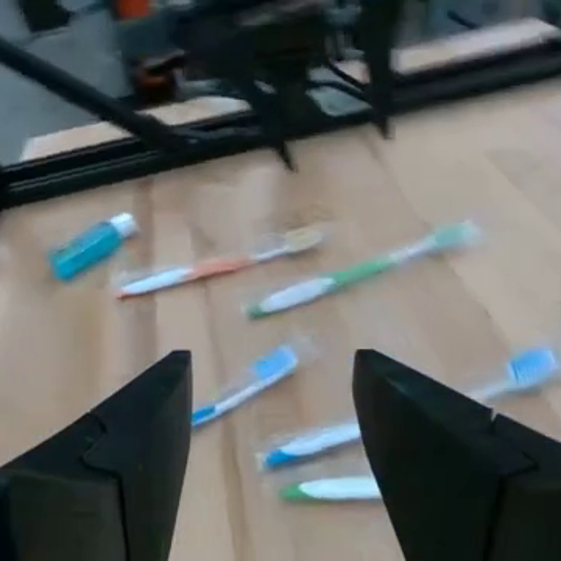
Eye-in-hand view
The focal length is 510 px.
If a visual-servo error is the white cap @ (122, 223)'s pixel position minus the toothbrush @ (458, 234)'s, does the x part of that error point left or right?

left

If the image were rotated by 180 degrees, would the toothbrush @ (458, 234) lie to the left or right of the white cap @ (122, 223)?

left

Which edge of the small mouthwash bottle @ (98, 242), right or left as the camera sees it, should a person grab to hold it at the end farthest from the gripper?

left

